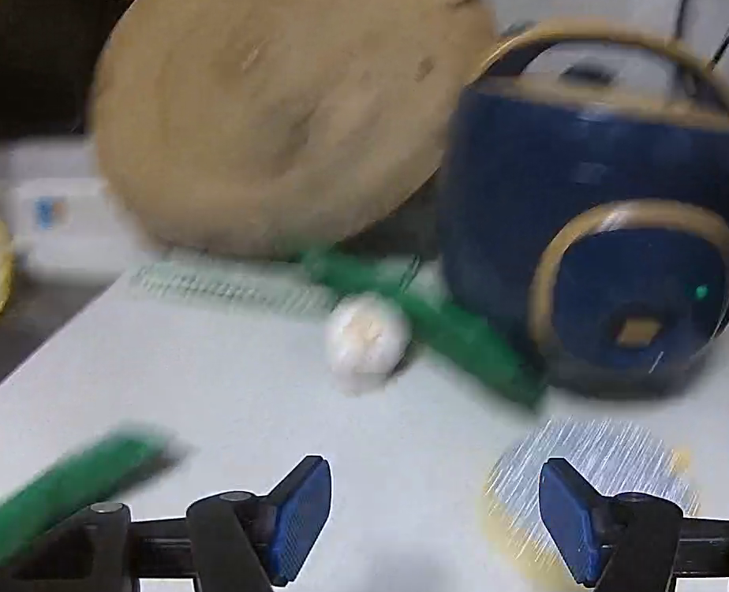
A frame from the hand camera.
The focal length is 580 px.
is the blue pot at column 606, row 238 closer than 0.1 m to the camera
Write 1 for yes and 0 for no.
0
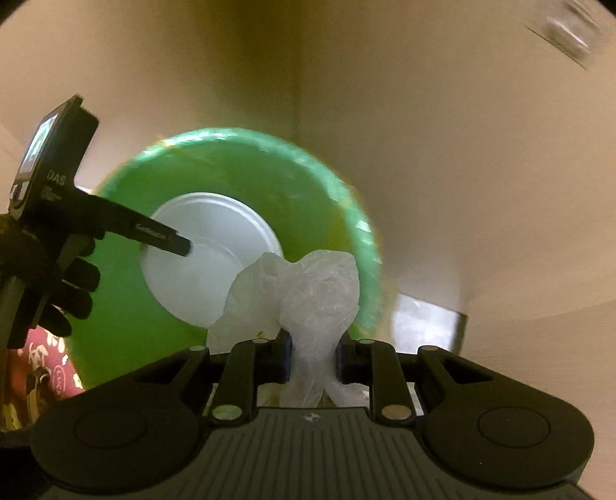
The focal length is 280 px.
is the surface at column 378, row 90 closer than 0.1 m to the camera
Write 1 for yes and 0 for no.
0
